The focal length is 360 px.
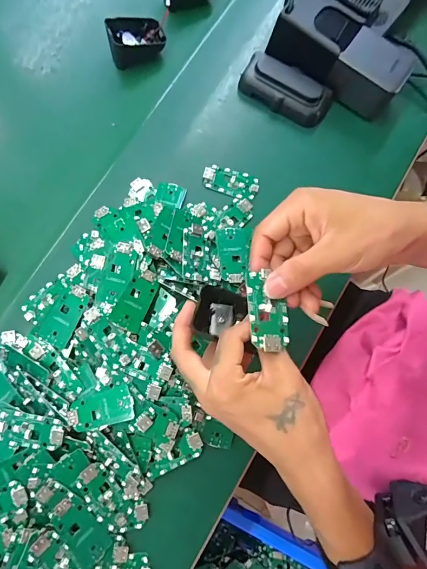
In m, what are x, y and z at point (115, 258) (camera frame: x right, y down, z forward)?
(-0.100, -0.026, 0.350)

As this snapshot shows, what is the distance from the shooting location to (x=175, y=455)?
0.339 metres

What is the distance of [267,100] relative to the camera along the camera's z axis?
445 mm

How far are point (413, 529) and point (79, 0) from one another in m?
0.671

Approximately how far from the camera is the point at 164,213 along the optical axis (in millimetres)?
386

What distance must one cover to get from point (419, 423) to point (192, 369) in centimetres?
22.1

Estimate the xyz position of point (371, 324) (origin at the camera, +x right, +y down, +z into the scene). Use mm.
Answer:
(206, 55, 497)

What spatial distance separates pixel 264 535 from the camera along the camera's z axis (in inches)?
21.85

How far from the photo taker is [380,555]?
250 mm

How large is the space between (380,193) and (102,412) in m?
0.417

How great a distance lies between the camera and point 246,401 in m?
0.242

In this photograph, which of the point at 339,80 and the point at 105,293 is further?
the point at 339,80

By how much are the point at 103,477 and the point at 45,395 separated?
0.095 meters

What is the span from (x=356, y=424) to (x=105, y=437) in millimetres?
276

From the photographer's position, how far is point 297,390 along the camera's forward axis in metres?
0.252

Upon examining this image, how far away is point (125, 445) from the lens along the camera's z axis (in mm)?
326

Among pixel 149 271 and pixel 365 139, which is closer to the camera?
pixel 149 271

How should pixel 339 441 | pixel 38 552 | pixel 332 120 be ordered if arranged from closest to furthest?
pixel 38 552 < pixel 339 441 < pixel 332 120

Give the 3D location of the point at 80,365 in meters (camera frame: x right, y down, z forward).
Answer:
(-0.133, 0.082, 0.339)

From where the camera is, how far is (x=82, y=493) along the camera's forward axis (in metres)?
0.308

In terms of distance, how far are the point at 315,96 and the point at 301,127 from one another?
0.034 m

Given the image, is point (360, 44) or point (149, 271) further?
point (360, 44)

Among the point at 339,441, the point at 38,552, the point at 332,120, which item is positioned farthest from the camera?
the point at 332,120
